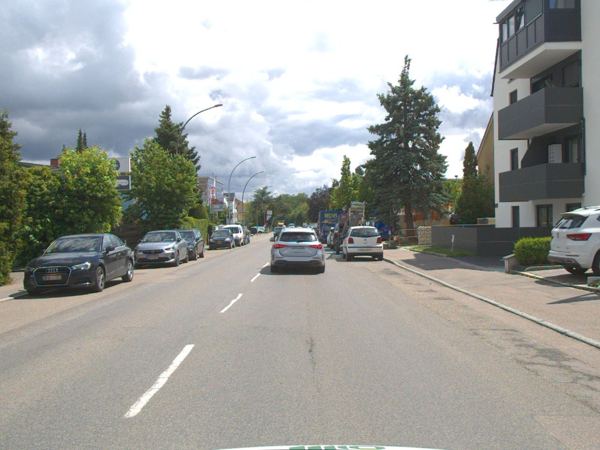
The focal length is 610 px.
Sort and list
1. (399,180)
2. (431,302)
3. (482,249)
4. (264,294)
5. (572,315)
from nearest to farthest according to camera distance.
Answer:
(572,315), (431,302), (264,294), (482,249), (399,180)

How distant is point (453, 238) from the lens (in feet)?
85.2

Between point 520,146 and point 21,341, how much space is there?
26.7 m

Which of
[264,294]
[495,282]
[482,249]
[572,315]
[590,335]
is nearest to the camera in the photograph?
[590,335]

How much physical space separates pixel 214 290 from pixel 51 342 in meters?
6.57

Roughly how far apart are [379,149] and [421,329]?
32.9 meters

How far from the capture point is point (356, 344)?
8.03m

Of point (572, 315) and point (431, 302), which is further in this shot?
point (431, 302)

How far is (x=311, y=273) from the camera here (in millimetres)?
20128

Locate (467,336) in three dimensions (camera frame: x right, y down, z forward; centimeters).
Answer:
(238, 151, 859)

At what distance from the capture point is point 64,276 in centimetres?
1433

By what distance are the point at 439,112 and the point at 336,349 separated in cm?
3663

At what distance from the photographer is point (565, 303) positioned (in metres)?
11.3

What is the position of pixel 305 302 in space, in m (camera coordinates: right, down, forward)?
(0.10, 1.54, 12.73)

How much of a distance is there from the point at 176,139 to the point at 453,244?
35018 millimetres

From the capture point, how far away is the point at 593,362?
7001 millimetres

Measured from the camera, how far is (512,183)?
27.0 meters

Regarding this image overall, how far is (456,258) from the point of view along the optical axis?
79.9 feet

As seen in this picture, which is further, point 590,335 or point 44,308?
point 44,308

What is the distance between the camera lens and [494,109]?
33.6 meters

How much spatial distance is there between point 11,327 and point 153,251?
552 inches

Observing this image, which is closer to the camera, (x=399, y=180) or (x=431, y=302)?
(x=431, y=302)

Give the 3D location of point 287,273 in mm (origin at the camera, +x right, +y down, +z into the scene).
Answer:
(-432, 1539, 20090)
